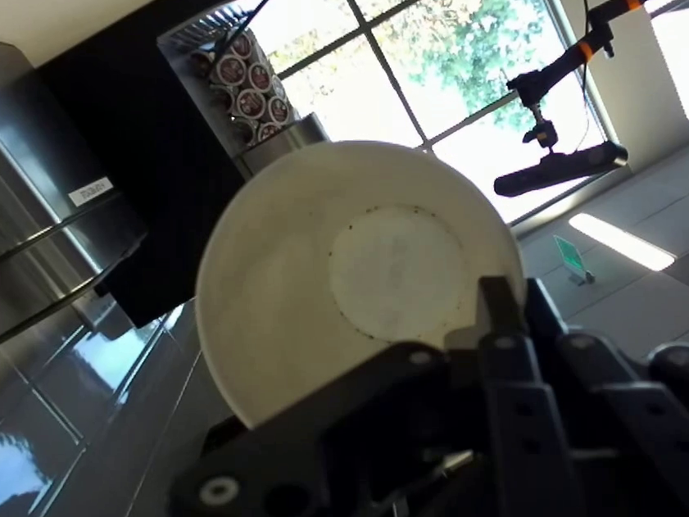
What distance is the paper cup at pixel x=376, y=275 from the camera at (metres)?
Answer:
0.203
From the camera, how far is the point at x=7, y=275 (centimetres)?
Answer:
45.9
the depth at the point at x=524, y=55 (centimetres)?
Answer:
380.7
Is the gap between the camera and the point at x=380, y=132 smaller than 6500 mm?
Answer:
Yes.
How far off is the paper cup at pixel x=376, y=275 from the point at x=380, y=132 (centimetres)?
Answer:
389.2
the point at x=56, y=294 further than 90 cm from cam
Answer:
No.
